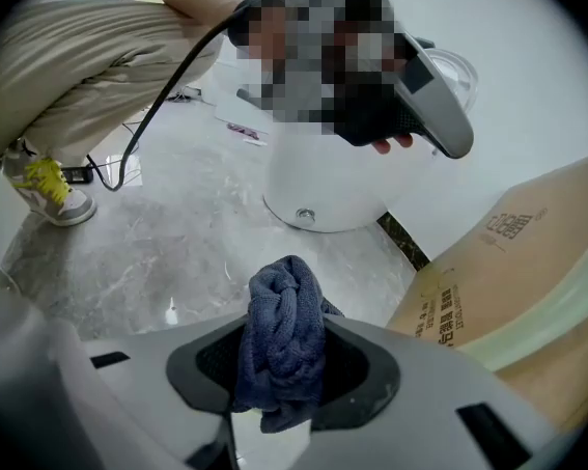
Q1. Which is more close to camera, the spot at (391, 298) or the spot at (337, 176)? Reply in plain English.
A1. Checking the spot at (391, 298) against the spot at (337, 176), the one with less depth is the spot at (337, 176).

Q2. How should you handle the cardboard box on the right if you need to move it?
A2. Support it from below and avoid squeezing its sides hard, since cardboard can crush.

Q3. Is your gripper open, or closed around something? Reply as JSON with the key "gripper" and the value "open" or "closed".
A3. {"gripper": "closed"}

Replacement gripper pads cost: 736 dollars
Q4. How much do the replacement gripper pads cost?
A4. The replacement gripper pads cost 736 dollars.

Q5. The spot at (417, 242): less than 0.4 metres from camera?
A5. No.

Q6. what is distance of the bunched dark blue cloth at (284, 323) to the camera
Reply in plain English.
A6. The depth at the bunched dark blue cloth at (284, 323) is 0.082 metres.

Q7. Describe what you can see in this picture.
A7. A gripper holds a bunched dark blue cloth above a shiny grey floor, with a cardboard box on the right, a white rounded object behind, and a person in beige trousers holding a grey and black device.

